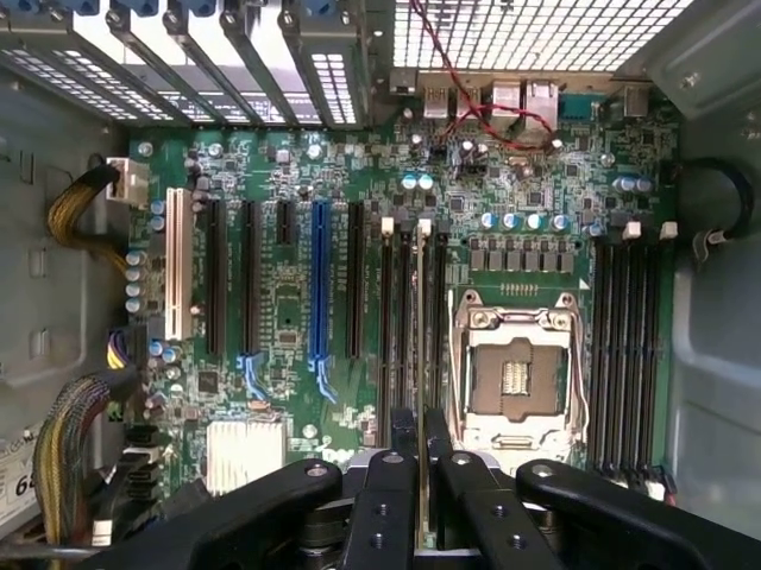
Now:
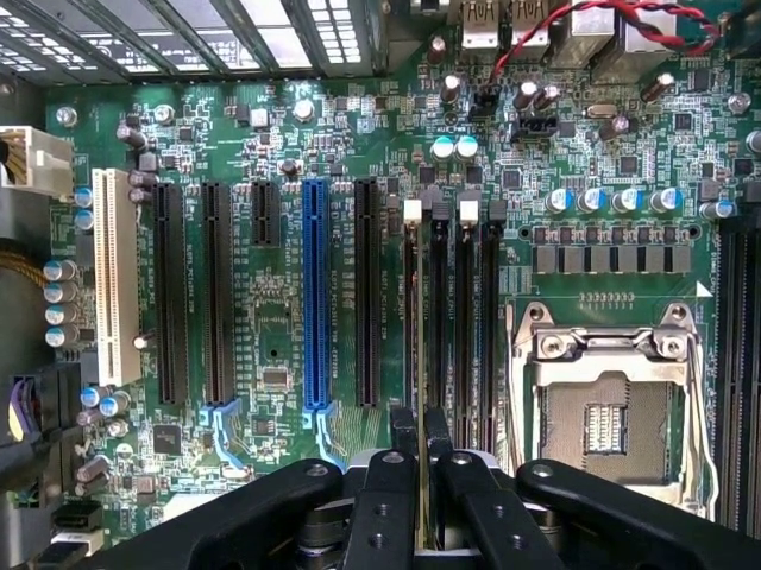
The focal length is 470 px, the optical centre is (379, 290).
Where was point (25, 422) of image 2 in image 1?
[122, 358]
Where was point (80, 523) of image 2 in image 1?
[145, 438]
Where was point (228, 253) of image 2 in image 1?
[258, 250]
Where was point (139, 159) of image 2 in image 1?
[196, 181]
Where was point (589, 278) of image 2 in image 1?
[507, 274]
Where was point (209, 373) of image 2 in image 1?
[243, 332]
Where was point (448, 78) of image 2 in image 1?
[414, 136]
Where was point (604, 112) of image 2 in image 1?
[519, 161]
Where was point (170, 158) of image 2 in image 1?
[218, 181]
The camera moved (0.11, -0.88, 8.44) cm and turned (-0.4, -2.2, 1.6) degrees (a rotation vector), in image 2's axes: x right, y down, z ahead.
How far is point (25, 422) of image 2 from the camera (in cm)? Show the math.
Same point in image 1: (122, 358)
Lens distortion: small
With the camera's turn undone = (122, 358) rotated by (0.4, 2.2, -1.6) degrees = (147, 360)
Parallax in x = 147 - 25 = 122 px
Pixels from centre = 147 - 379 = -232 px
Depth = (focal length · move right - pixels from centre · move ahead) / parallax = (470 · 0.11 - (-232) · 8.44) / 122 = (51.7 - (-1958.08)) / 122 = 2009.78 / 122 = 16.5 cm
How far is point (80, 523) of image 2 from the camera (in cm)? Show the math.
Same point in image 1: (145, 438)
Lens distortion: small
With the camera's turn undone = (145, 438) rotated by (0.4, 2.2, -1.6) degrees = (172, 438)
Parallax in x = 172 - 80 = 92 px
Pixels from centre = 172 - 379 = -207 px
Depth = (focal length · move right - pixels from centre · move ahead) / parallax = (470 · 0.11 - (-207) · 8.44) / 92 = (51.7 - (-1747.08)) / 92 = 1798.78 / 92 = 19.6 cm
